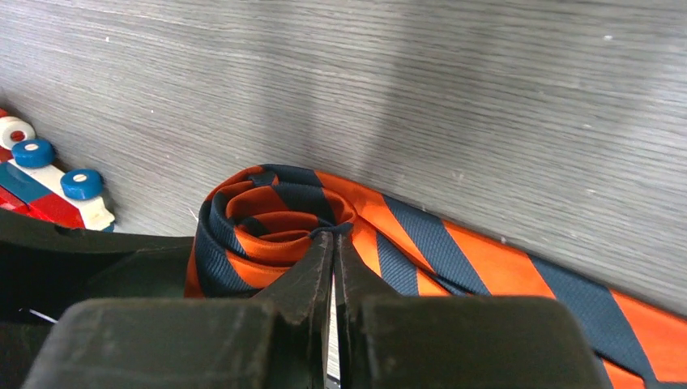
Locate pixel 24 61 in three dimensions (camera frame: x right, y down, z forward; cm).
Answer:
(-23.5, -10.2, 25.9)

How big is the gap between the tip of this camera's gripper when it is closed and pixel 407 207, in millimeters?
37

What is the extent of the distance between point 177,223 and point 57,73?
134 mm

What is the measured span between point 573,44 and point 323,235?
0.102 metres

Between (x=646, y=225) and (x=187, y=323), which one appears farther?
(x=646, y=225)

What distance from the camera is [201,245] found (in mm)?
135

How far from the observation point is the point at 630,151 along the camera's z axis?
10.9 centimetres

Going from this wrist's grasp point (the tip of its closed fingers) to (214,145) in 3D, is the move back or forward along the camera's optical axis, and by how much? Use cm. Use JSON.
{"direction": "forward", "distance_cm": 5.3}

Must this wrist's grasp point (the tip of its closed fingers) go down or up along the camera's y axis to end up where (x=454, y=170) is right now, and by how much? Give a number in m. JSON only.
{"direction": "up", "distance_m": 0.029}

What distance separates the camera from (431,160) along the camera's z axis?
142 millimetres

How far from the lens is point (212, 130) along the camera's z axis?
0.647ft

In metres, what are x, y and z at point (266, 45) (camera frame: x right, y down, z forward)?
(-0.032, -0.067, 0.154)

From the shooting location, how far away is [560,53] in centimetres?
10.5

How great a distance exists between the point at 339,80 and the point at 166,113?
12.2cm

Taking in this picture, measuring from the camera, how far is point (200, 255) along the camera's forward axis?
135 millimetres

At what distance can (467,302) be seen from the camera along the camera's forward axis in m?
0.034

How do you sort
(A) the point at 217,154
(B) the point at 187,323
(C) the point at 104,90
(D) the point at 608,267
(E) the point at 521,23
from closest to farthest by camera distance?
(B) the point at 187,323 < (E) the point at 521,23 < (D) the point at 608,267 < (A) the point at 217,154 < (C) the point at 104,90

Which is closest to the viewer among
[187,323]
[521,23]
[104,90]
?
[187,323]

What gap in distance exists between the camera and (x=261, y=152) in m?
0.187

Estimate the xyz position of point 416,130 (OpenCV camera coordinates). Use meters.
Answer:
(0.031, -0.027, 0.140)

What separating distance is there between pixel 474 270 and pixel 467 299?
122mm

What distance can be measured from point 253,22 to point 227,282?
0.361 feet

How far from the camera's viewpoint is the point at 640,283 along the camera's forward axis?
126 millimetres

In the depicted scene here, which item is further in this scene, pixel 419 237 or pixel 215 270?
pixel 419 237

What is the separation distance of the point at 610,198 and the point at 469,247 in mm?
51

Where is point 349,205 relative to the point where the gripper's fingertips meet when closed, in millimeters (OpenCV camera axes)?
(8, -15, 10)

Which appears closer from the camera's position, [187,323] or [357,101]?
[187,323]
